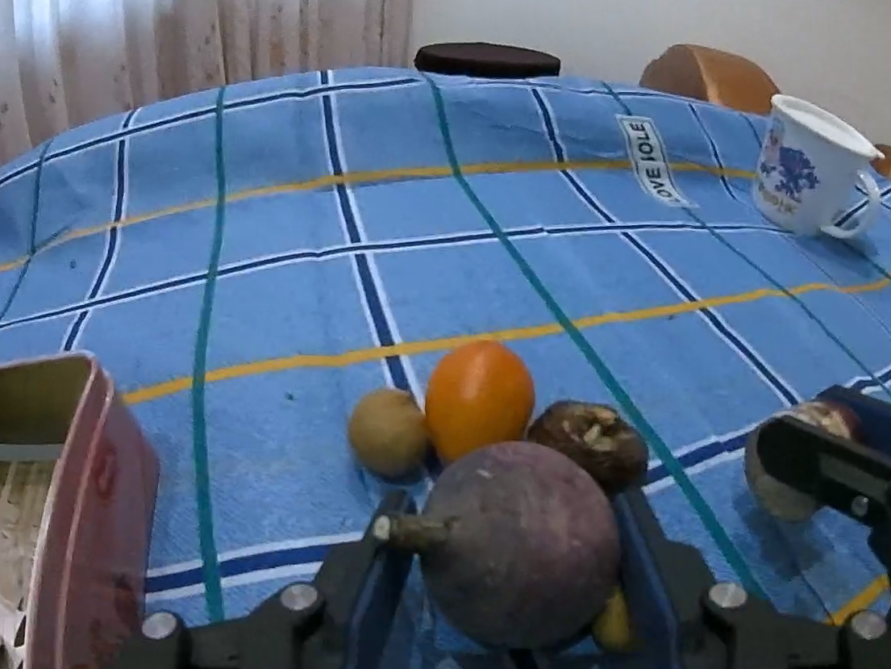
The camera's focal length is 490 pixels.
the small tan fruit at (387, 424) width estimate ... 2.4 cm
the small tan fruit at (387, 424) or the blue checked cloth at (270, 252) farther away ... the blue checked cloth
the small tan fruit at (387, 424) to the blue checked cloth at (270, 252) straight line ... 14.5 cm
